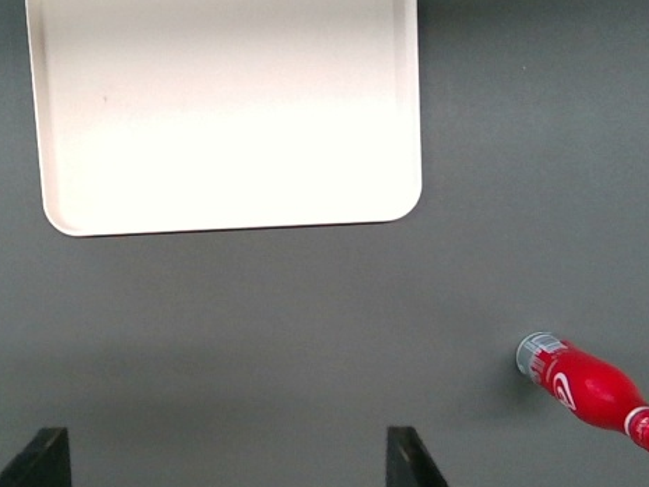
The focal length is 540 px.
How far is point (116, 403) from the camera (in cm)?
56.1
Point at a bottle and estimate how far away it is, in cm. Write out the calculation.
Location: (599, 394)
Opposite edges: (583, 421), (617, 369)
Span in the image = √((617 - 583)² + (421 - 369)²) = 62 px
True span ≈ 4.9 cm
Depth = focal length · true span / span in the image = 540 · 4.9 / 62 = 42.7 cm
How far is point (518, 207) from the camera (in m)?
0.522
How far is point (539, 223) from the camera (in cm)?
52.2
